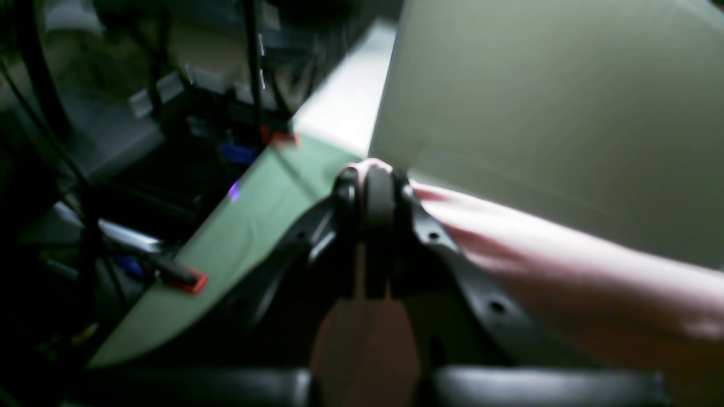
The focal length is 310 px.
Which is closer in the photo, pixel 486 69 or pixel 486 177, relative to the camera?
pixel 486 69

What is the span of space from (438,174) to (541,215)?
233 mm

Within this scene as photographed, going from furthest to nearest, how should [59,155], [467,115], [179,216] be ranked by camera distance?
[179,216], [467,115], [59,155]

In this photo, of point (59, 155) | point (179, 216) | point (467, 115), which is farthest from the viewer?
point (179, 216)

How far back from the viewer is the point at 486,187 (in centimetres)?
65.3

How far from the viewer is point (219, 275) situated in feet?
1.51

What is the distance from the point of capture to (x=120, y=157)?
45.4cm

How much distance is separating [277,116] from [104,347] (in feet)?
1.68

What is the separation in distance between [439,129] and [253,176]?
0.38 meters

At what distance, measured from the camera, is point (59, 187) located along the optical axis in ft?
1.37

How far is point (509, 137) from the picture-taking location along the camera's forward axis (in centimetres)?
56.4

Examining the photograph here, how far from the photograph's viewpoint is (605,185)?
56.2 centimetres

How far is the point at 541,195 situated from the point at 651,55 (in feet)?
0.91

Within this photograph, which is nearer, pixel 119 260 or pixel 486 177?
pixel 119 260

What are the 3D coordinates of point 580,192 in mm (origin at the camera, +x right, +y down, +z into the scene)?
(407, -28, 587)

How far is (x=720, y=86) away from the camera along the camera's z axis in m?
0.42

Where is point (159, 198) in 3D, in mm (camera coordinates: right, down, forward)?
(-520, -20, 763)

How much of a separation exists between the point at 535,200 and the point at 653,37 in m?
0.31

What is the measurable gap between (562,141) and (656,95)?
0.439 ft

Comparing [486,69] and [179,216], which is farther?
[179,216]

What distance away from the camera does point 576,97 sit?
0.49 m

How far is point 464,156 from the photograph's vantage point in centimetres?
62.2

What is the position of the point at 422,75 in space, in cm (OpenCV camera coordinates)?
(9.7, -23.4, 54.6)
